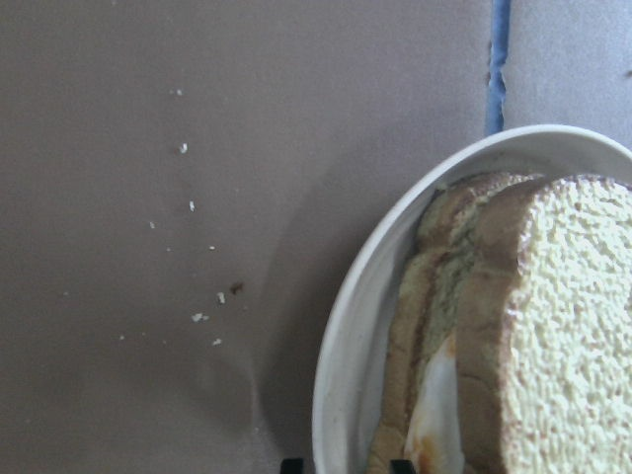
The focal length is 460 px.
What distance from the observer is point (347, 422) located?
17.1 cm

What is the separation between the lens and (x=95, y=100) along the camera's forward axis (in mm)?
145

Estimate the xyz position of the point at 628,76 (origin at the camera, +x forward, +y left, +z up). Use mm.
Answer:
(229, -157, 82)

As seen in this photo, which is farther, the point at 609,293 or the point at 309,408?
the point at 309,408

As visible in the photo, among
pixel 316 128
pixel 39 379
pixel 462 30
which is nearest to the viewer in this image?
pixel 39 379

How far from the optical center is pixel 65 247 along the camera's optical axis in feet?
0.475

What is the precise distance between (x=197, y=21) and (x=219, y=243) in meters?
0.075

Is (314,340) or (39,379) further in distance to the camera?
(314,340)

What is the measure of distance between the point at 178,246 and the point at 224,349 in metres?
0.040

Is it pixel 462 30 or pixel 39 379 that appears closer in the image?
pixel 39 379

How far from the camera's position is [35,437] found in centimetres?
14.5

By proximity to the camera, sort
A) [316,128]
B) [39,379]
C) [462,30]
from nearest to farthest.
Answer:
1. [39,379]
2. [316,128]
3. [462,30]

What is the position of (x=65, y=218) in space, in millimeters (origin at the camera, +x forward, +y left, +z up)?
(144, 79, 7)

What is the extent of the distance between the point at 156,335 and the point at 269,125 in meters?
0.083

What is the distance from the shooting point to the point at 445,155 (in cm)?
19.2

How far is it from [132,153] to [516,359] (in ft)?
0.447

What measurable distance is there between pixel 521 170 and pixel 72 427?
18.9cm

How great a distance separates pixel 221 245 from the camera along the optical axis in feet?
0.532

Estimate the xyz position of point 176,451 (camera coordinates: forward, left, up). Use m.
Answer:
(0.161, 0.049, -0.075)

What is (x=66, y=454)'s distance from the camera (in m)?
0.149

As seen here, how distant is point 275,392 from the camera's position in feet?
0.566

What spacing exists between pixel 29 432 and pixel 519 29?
0.803ft

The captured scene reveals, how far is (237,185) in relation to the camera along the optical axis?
16.3cm
